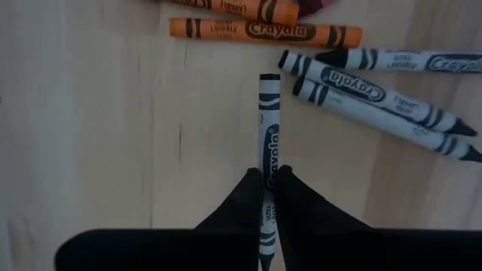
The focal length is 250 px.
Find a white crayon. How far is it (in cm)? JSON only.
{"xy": [269, 83], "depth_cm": 9.4}
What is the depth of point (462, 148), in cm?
10.7
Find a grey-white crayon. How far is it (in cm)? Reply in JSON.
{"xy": [414, 109], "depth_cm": 10.5}
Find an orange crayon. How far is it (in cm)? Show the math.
Position in the image: (328, 36)
Opposite edges: (169, 26), (361, 38)
Span in the image = sqrt((361 - 169)**2 + (38 - 26)**2) = 192 px
True span ~ 8.3 cm
Depth = focal length * true span / span in the image = 250 * 8.3 / 192 = 10.8 cm
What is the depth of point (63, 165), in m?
0.136
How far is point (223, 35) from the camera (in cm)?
10.7
